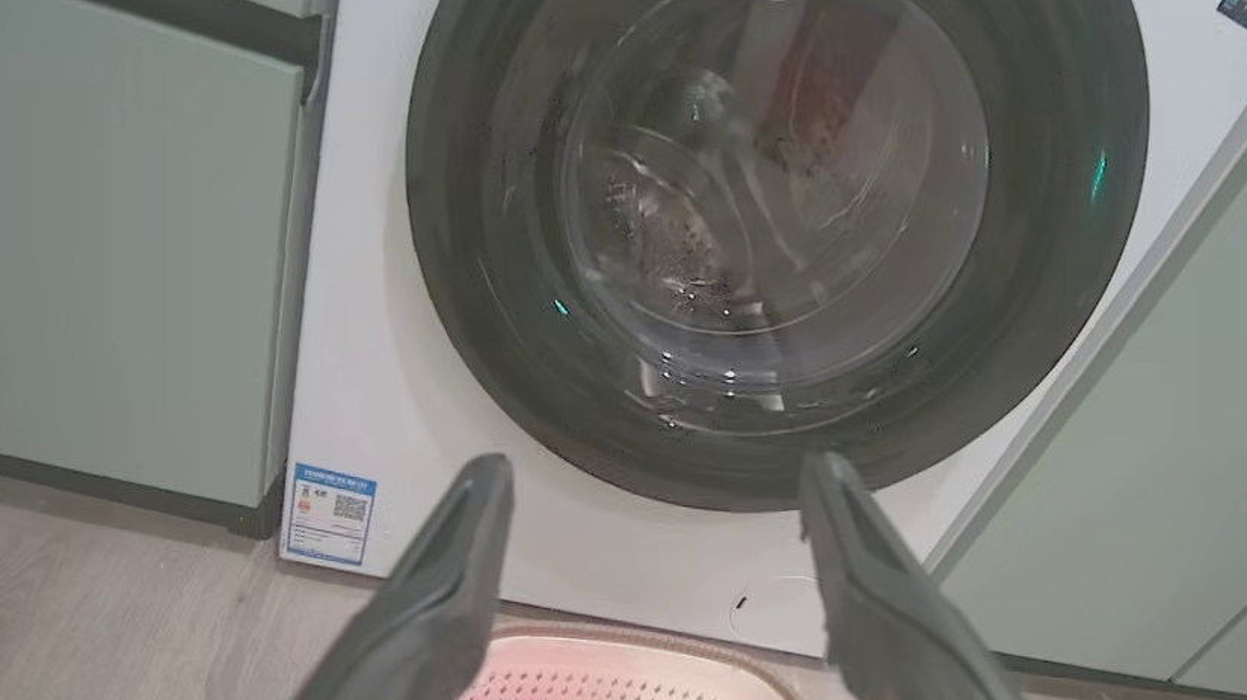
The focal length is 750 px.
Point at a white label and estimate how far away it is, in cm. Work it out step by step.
Pixel: (329, 519)
Edge pixels: (290, 508), (370, 521)
Size in the image = √((370 − 290)² + (521 − 508)²) = 81 px
Real size ≈ 7.1 cm
Distance = focal length × real size ÷ size in the image = 750 × 7.1 ÷ 81 = 65.7 cm
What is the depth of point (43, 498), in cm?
70.4
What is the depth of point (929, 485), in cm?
68.9
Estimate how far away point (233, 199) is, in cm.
50.6
